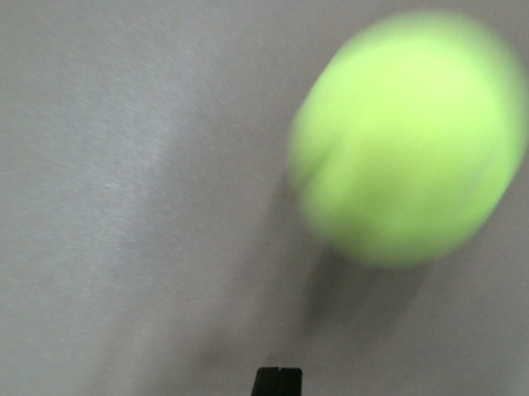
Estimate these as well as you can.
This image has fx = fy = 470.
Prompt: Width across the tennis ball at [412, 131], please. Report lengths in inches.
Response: 3.5 in

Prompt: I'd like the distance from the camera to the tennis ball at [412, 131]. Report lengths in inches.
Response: 7.2 in

